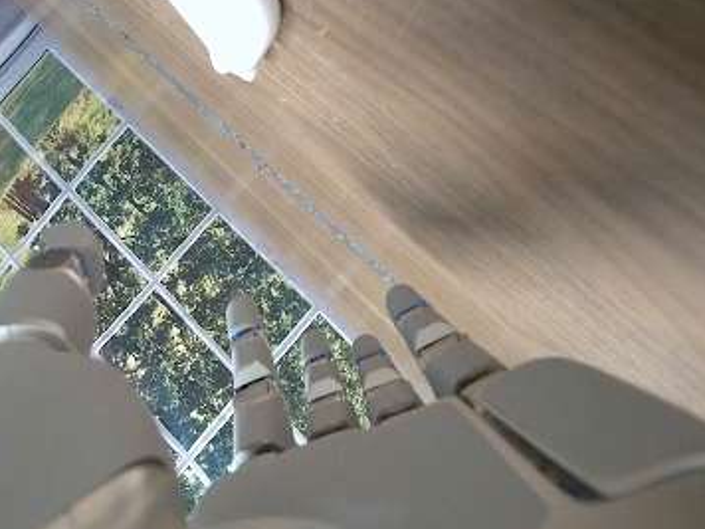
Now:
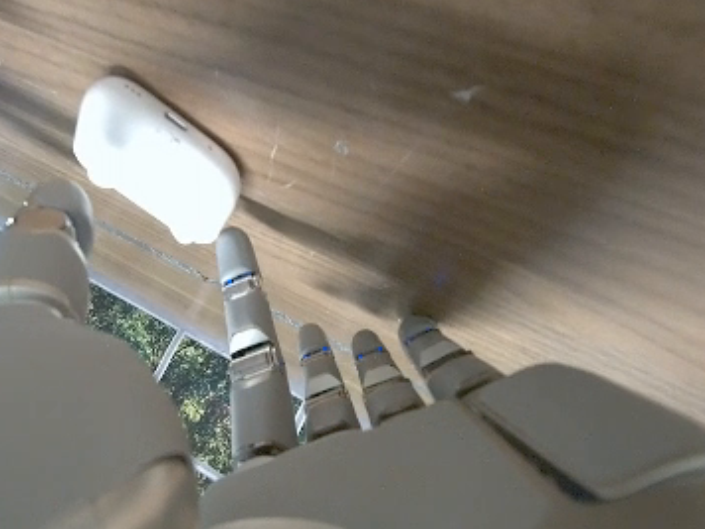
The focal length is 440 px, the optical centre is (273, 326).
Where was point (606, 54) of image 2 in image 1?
out of view
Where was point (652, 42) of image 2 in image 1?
out of view
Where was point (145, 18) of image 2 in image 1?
out of view
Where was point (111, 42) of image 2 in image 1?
out of view
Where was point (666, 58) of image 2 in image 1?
out of view
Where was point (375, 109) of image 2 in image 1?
out of view
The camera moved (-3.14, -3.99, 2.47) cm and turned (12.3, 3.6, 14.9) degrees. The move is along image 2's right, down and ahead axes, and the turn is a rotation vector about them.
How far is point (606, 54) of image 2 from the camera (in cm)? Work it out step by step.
Same point in image 1: out of view, so can't triangulate
Estimated depth ≈ 6.3 cm
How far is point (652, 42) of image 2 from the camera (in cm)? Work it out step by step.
Same point in image 1: out of view, so can't triangulate
Estimated depth ≈ 5.9 cm
